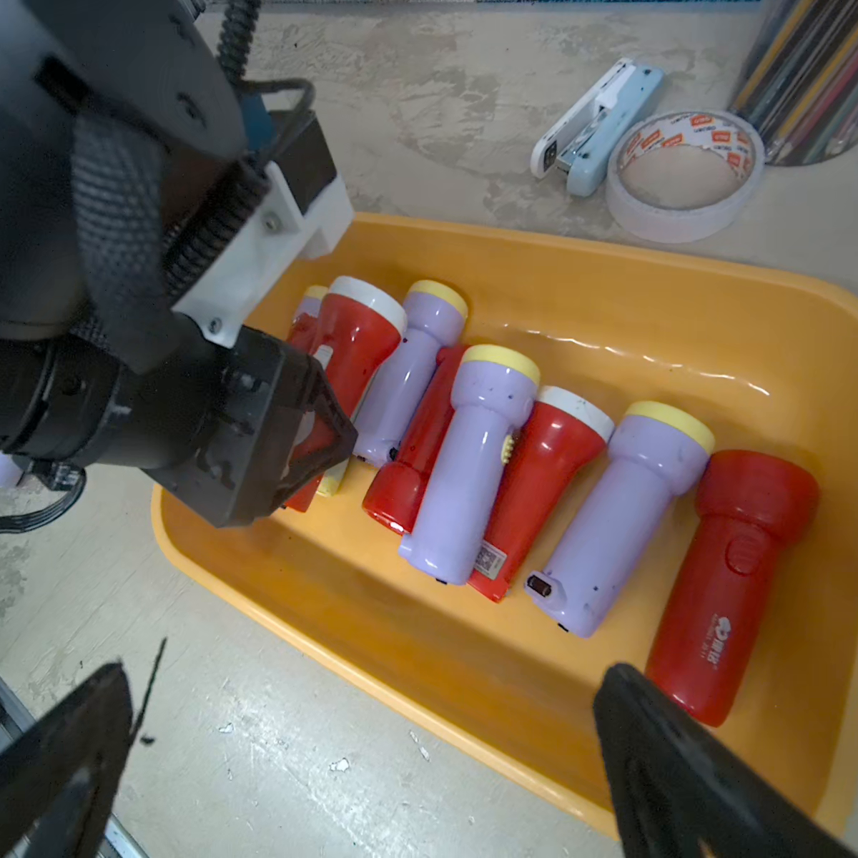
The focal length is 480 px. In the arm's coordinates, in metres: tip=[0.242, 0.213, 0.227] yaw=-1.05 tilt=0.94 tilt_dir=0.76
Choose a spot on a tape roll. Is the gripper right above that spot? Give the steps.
Tape roll: at (719, 132)
Going straight down, the gripper lands at: (481, 682)
Error right in the image ≈ 0.196 m
Error up in the image ≈ 0.322 m
Image right, in the arm's axes = (cos(yaw), sin(yaw)) = (cos(-1.05), sin(-1.05)) = (0.498, -0.867)
Image up, in the arm's axes = (-sin(yaw), cos(yaw)) = (0.867, 0.498)
Move = error right × image right + error up × image up = 0.196 × (0.498, -0.867) + 0.322 × (0.867, 0.498) = (0.377, -0.010) m
New position = tip + move = (0.242, 0.213) + (0.377, -0.010) = (0.619, 0.203) m
Length of the move = √(0.377² + (-0.010)²) = 0.377 m
Lined up (within 0.02 m)? 0.377 ≥ 0.02, so no
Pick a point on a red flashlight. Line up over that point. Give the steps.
Red flashlight: at (400, 480)
Going straight down, the gripper lands at: (481, 682)
Error right in the image ≈ -0.035 m
Error up in the image ≈ 0.103 m
Image right, in the arm's axes = (cos(yaw), sin(yaw)) = (cos(-1.05), sin(-1.05)) = (0.498, -0.867)
Image up, in the arm's axes = (-sin(yaw), cos(yaw)) = (0.867, 0.498)
Move = error right × image right + error up × image up = -0.035 × (0.498, -0.867) + 0.103 × (0.867, 0.498) = (0.072, 0.082) m
New position = tip + move = (0.242, 0.213) + (0.072, 0.082) = (0.314, 0.295) m
Length of the move = √(0.072² + 0.082²) = 0.109 m
Lined up already (within 0.02 m)? 0.109 ≥ 0.02, so no
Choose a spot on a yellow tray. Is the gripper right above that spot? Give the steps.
Yellow tray: at (757, 347)
Going straight down, the gripper lands at: (481, 682)
Error right in the image ≈ 0.168 m
Error up in the image ≈ 0.157 m
Image right, in the arm's axes = (cos(yaw), sin(yaw)) = (cos(-1.05), sin(-1.05)) = (0.498, -0.867)
Image up, in the arm's axes = (-sin(yaw), cos(yaw)) = (0.867, 0.498)
Move = error right × image right + error up × image up = 0.168 × (0.498, -0.867) + 0.157 × (0.867, 0.498) = (0.220, -0.067) m
New position = tip + move = (0.242, 0.213) + (0.220, -0.067) = (0.462, 0.146) m
Length of the move = √(0.220² + (-0.067)²) = 0.230 m
Lined up (within 0.02 m)? 0.230 ≥ 0.02, so no
